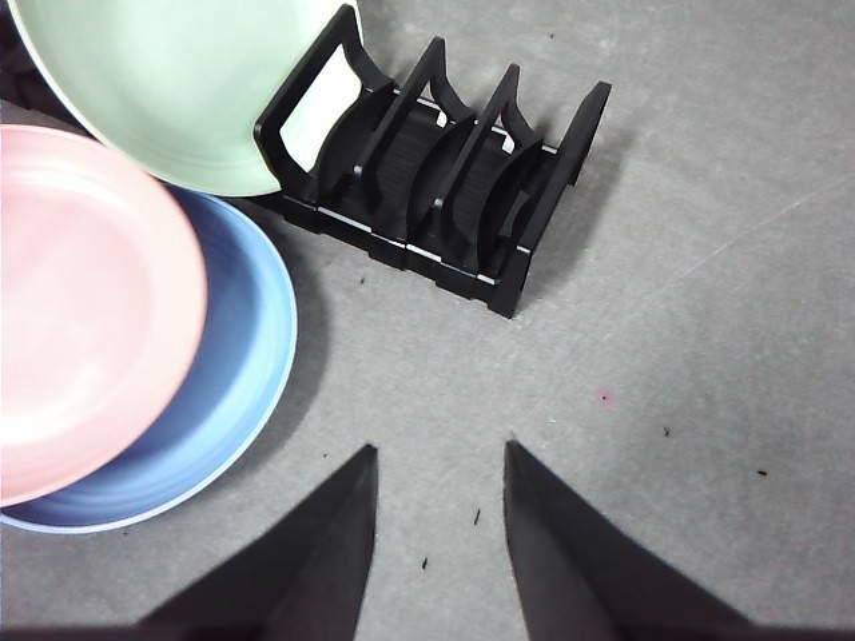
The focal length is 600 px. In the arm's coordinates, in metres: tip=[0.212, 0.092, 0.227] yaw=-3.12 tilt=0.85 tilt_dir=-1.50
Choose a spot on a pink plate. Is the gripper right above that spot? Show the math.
Pink plate: pixel (80, 307)
Where the gripper would land: (455, 563)
Offset right in the picture ~ -0.218 m
Offset up in the picture ~ 0.134 m
Picture right, in the arm's axes = (cos(yaw), sin(yaw)) = (cos(-3.12), sin(-3.12)) = (-1.000, -0.022)
Picture up, in the arm's axes = (-sin(yaw), cos(yaw)) = (0.022, -1.000)
Move = offset right * picture right + offset up * picture up = -0.218 * (-1.000, -0.022) + 0.134 * (0.022, -1.000) = (0.221, -0.129) m
New position = tip + move = (0.212, 0.092) + (0.221, -0.129) = (0.433, -0.037) m
Distance to move = sqrt(0.221**2 + (-0.129)**2) = 0.256 m
Lined up (within 0.02 m)? 0.256 >= 0.02, so no
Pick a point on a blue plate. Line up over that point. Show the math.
Blue plate: pixel (242, 347)
Where the gripper would land: (455, 563)
Offset right in the picture ~ -0.123 m
Offset up in the picture ~ 0.112 m
Picture right, in the arm's axes = (cos(yaw), sin(yaw)) = (cos(-3.12), sin(-3.12)) = (-1.000, -0.022)
Picture up, in the arm's axes = (-sin(yaw), cos(yaw)) = (0.022, -1.000)
Move = offset right * picture right + offset up * picture up = -0.123 * (-1.000, -0.022) + 0.112 * (0.022, -1.000) = (0.125, -0.109) m
New position = tip + move = (0.212, 0.092) + (0.125, -0.109) = (0.337, -0.017) m
Distance to move = sqrt(0.125**2 + (-0.109)**2) = 0.166 m
Already lined up (within 0.02 m)? 0.166 >= 0.02, so no
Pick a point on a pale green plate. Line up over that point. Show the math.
Pale green plate: pixel (162, 80)
Where the gripper would land: (455, 563)
Offset right in the picture ~ -0.164 m
Offset up in the picture ~ 0.243 m
Picture right, in the arm's axes = (cos(yaw), sin(yaw)) = (cos(-3.12), sin(-3.12)) = (-1.000, -0.022)
Picture up, in the arm's axes = (-sin(yaw), cos(yaw)) = (0.022, -1.000)
Move = offset right * picture right + offset up * picture up = -0.164 * (-1.000, -0.022) + 0.243 * (0.022, -1.000) = (0.169, -0.239) m
New position = tip + move = (0.212, 0.092) + (0.169, -0.239) = (0.381, -0.147) m
Distance to move = sqrt(0.169**2 + (-0.239)**2) = 0.293 m
Already lined up (within 0.02 m)? 0.293 >= 0.02, so no
